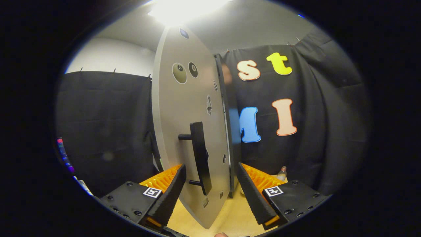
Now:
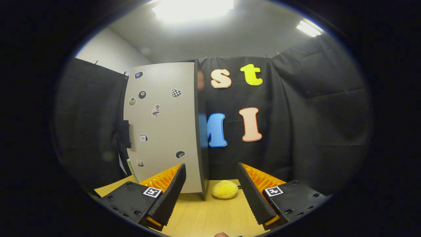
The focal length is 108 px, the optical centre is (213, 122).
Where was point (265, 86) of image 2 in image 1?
[295, 75]
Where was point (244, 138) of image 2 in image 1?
[278, 132]
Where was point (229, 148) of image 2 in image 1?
[262, 144]
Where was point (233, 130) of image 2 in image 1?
[266, 124]
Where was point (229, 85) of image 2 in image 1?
[258, 76]
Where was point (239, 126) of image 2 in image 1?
[273, 119]
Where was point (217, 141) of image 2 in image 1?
[250, 136]
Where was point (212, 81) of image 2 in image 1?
[240, 74]
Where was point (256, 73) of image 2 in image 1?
[284, 61]
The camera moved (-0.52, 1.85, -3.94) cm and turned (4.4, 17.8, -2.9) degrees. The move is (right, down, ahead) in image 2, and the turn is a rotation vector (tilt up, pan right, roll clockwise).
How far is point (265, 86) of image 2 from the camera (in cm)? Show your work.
Match in image 1: (295, 75)
Lens distortion: too large to triangulate
Estimated depth ≈ 75.5 cm
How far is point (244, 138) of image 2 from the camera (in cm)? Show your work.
Match in image 1: (278, 132)
Lens distortion: too large to triangulate
Estimated depth ≈ 79.9 cm
